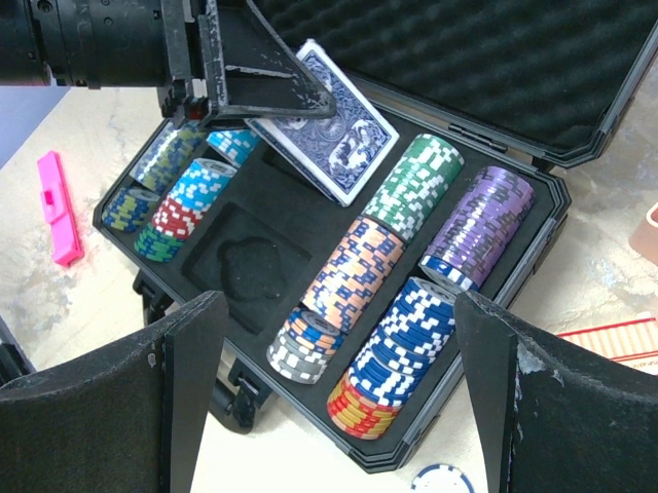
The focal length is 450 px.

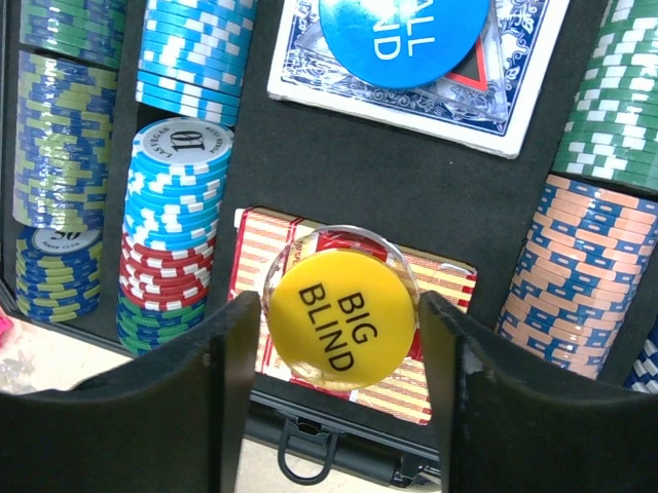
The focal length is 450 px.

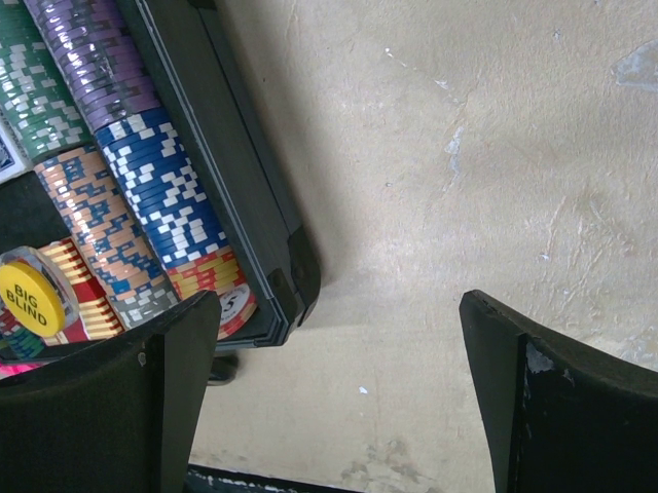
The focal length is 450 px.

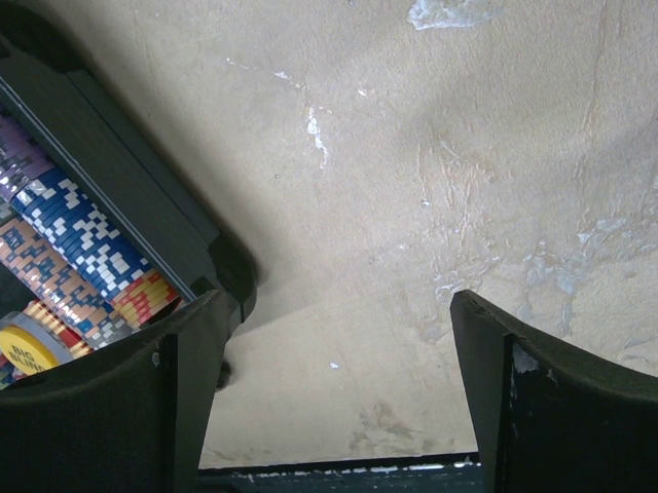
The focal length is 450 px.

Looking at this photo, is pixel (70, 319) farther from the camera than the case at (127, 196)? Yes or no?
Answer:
Yes
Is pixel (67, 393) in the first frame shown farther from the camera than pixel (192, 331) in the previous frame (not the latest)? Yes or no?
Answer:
No
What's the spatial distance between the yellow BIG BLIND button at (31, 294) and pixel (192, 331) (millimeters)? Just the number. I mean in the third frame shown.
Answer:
193
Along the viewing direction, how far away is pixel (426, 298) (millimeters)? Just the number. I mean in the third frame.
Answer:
236
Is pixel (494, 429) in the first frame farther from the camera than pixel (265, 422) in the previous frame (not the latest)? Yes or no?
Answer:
No
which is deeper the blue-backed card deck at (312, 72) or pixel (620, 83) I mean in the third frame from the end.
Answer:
blue-backed card deck at (312, 72)
